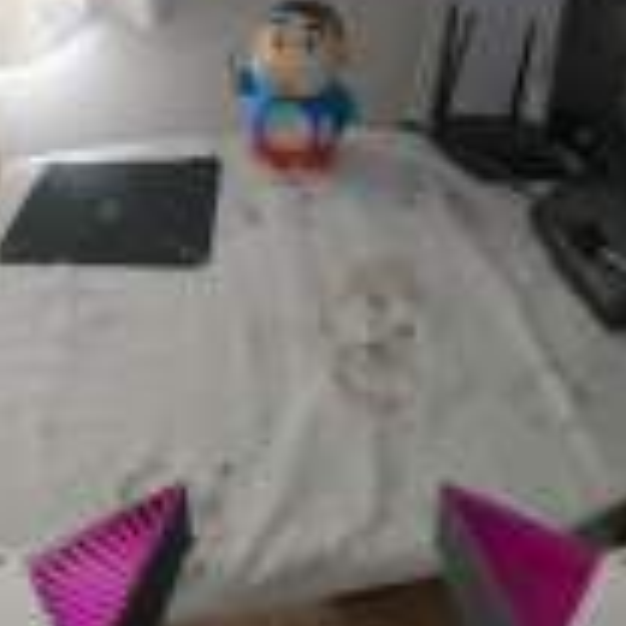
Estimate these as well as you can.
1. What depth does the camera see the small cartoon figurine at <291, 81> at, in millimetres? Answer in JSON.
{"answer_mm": 559}
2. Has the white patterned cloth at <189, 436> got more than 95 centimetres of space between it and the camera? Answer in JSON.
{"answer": false}
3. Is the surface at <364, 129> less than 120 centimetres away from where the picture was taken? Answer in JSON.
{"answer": true}
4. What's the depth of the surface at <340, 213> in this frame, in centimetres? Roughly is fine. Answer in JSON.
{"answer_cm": 63}
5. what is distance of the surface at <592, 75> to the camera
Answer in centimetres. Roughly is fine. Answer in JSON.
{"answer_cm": 55}
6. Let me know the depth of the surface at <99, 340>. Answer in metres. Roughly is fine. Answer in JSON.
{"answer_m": 0.46}
